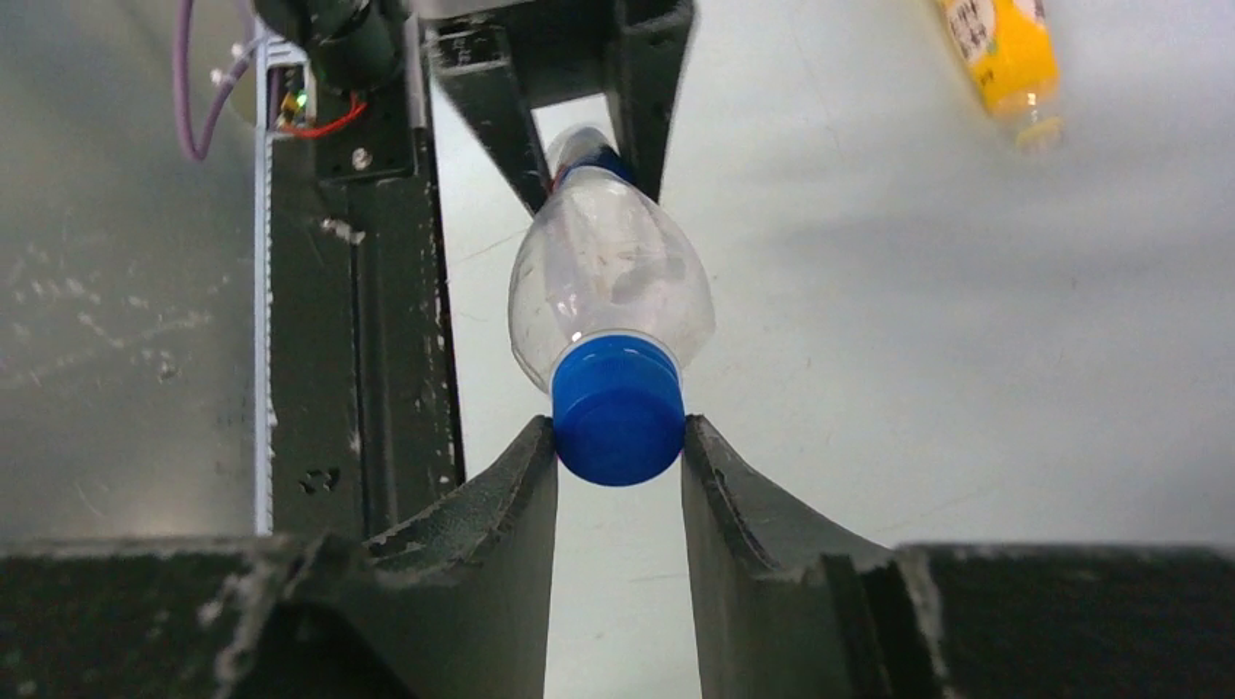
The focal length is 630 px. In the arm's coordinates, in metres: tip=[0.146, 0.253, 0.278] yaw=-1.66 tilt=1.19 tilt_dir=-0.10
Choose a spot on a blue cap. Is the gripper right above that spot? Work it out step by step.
Blue cap: at (619, 411)
Going straight down, the gripper lands at: (619, 425)
Error right in the picture ≈ 0.000 m
Error up in the picture ≈ -0.001 m
Picture right, in the arm's axes = (cos(yaw), sin(yaw)) = (cos(-1.66), sin(-1.66)) = (-0.089, -0.996)
Picture up, in the arm's axes = (-sin(yaw), cos(yaw)) = (0.996, -0.089)
Move = error right × picture right + error up × picture up = 0.000 × (-0.089, -0.996) + (-0.001) × (0.996, -0.089) = (-0.001, 0.000) m
Goal = tip + move = (0.146, 0.253) + (-0.001, 0.000) = (0.145, 0.253) m
Distance to move = √((-0.001)² + 0.000²) = 0.001 m
Lined up (within 0.02 m)? 0.001 < 0.02, so yes
